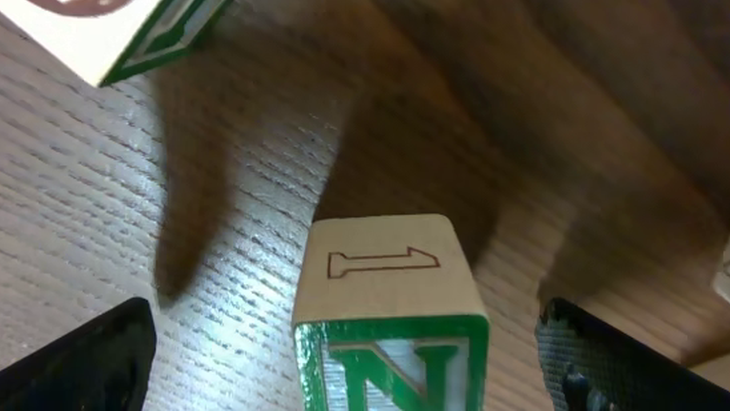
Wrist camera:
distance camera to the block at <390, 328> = 65 millimetres
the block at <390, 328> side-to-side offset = 8 millimetres right
